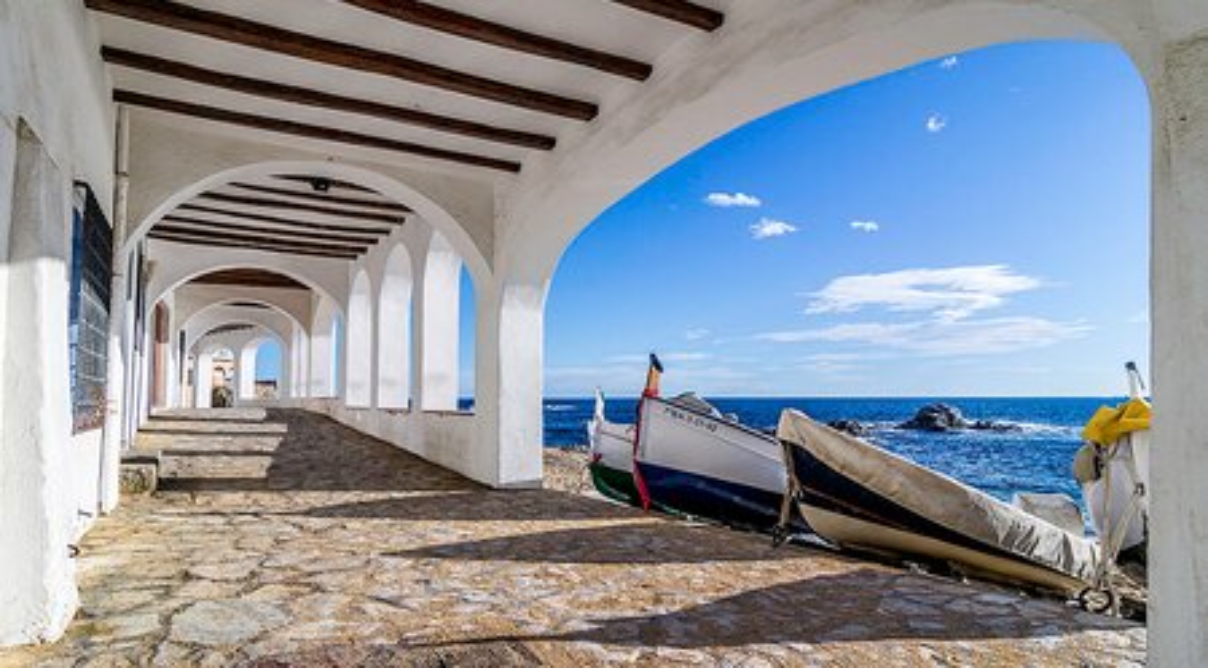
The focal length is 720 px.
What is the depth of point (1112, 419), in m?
4.078
